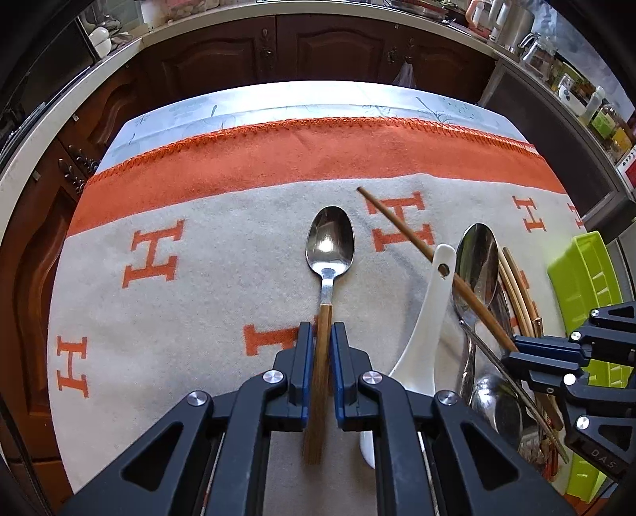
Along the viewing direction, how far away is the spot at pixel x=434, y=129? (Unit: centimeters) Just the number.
21.5
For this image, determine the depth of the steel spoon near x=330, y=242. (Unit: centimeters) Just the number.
14.8
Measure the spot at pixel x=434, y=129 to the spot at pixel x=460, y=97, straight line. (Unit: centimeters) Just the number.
76.2
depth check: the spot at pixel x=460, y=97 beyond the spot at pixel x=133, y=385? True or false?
true
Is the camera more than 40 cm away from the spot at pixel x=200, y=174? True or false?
false
